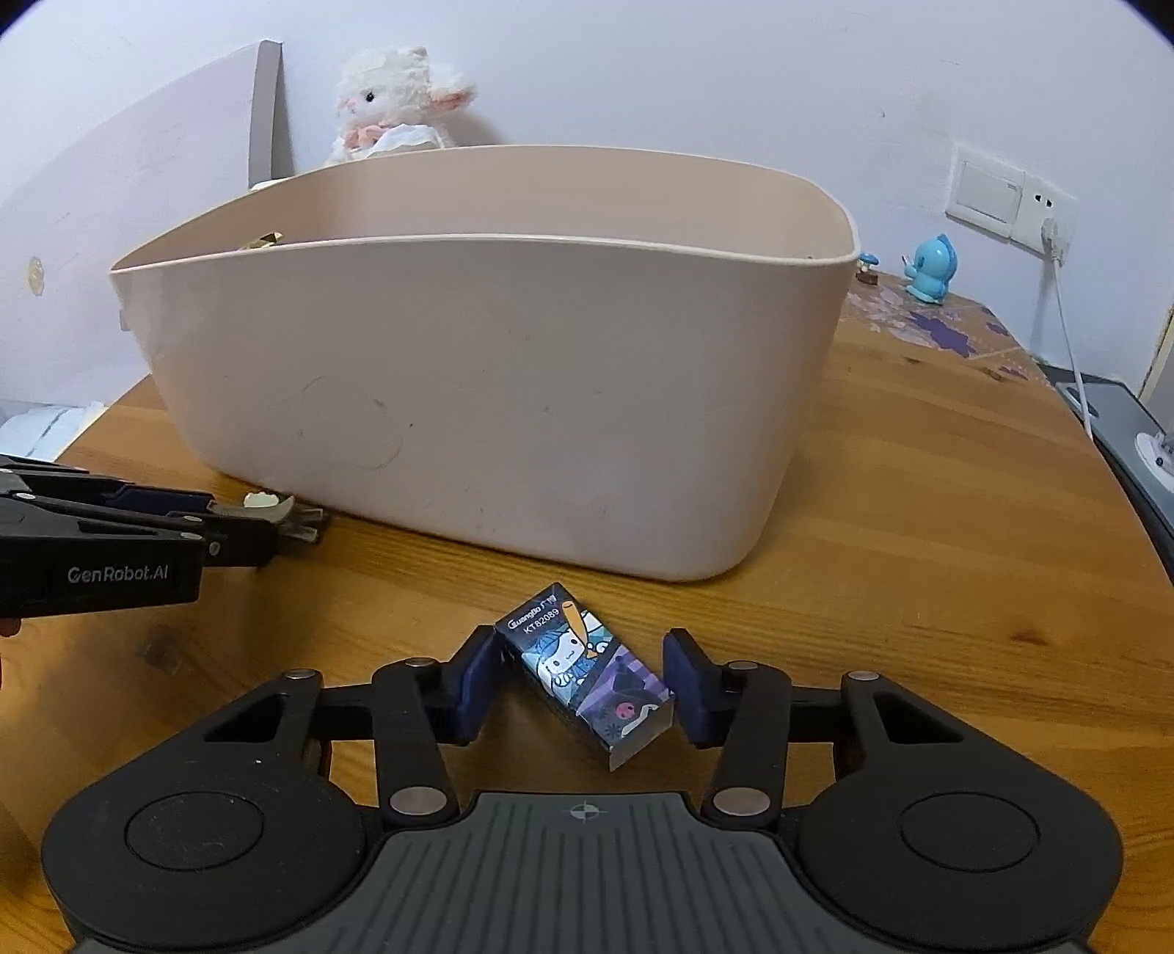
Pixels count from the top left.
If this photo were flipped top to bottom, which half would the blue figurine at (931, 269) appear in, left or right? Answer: Right
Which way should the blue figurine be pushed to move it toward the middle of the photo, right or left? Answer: Left
